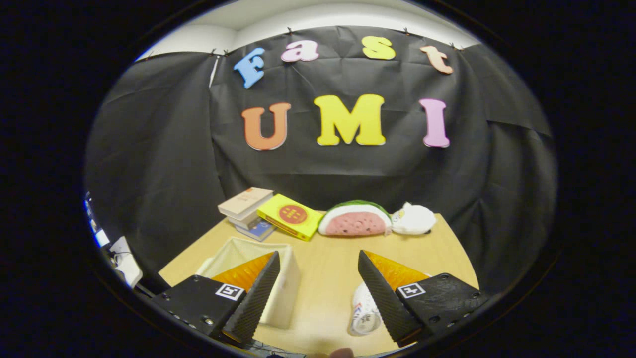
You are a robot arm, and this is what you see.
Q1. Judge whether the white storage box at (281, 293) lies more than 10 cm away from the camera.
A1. Yes.

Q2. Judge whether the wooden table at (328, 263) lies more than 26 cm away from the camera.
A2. Yes.

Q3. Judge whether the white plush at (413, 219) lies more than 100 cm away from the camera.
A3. No.

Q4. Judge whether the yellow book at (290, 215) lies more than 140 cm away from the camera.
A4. No.

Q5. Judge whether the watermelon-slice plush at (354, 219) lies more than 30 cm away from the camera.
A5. Yes.

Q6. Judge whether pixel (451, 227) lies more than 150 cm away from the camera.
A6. No.

